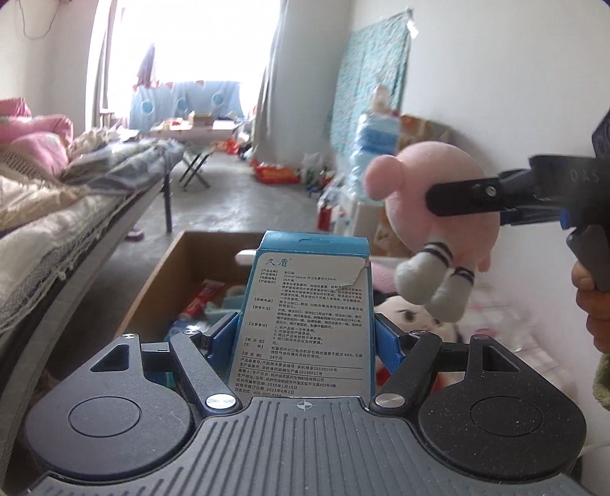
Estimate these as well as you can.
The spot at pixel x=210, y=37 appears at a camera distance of 8.7 feet.
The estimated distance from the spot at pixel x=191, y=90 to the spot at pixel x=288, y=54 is 5.5 feet.
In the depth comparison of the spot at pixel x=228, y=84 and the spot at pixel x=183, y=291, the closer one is the spot at pixel x=183, y=291.
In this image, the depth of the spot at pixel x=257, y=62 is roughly 9.7 feet.
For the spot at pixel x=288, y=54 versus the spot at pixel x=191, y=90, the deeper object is the spot at pixel x=191, y=90.
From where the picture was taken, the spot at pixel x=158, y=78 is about 9.1 feet away.
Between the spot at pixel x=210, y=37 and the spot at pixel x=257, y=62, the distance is 2.3 feet.
